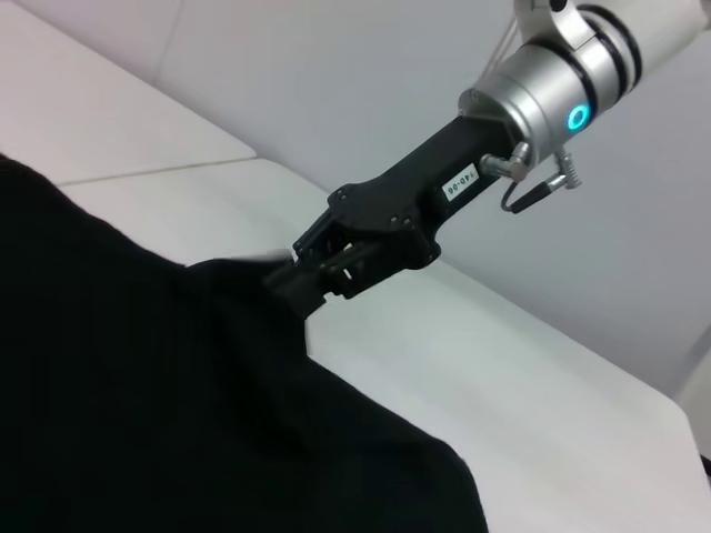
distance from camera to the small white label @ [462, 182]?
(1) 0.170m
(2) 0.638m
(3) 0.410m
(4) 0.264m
3
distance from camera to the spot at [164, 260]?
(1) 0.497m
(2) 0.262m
1
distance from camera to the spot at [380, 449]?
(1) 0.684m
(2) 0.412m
2
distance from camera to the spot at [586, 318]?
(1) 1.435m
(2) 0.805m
2
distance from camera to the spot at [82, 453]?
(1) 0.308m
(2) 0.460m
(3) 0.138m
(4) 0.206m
1
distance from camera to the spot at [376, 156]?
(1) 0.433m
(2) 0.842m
2
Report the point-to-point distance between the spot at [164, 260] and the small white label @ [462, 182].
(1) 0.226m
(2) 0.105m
1
